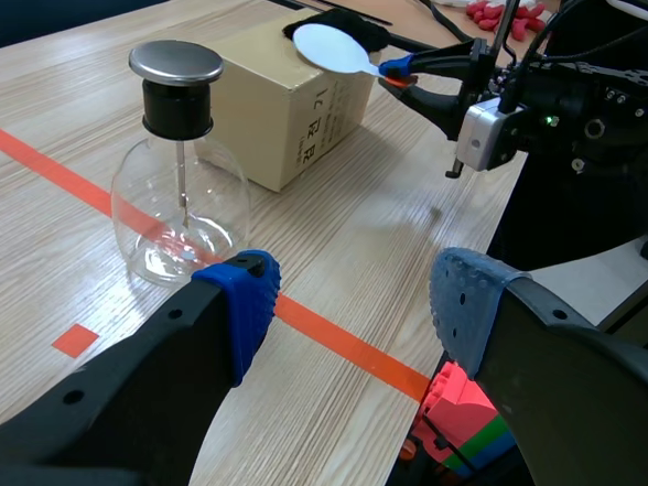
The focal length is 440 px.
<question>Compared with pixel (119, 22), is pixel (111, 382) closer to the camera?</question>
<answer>yes</answer>
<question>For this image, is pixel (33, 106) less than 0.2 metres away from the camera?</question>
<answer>no</answer>
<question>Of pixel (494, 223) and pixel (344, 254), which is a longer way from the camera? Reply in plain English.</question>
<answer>Of the pair pixel (494, 223) and pixel (344, 254), the one farther out is pixel (494, 223).</answer>
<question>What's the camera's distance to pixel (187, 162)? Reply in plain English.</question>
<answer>From the lens, pixel (187, 162) is about 0.261 metres away.</answer>
